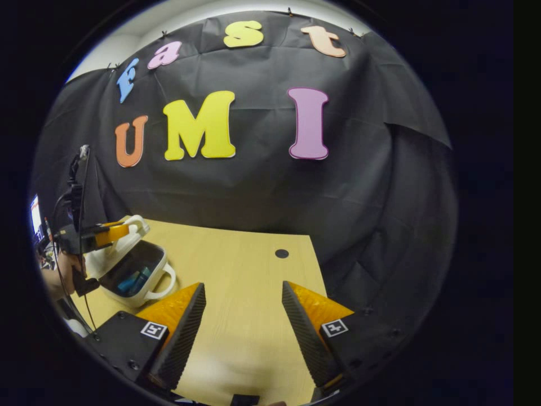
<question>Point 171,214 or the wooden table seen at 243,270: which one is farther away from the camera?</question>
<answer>point 171,214</answer>
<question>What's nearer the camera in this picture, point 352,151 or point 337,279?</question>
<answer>point 352,151</answer>
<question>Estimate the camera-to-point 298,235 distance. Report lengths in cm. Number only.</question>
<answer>81.4</answer>
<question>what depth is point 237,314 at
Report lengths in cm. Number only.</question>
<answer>38.2</answer>
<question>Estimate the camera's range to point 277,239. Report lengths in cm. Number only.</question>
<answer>76.5</answer>
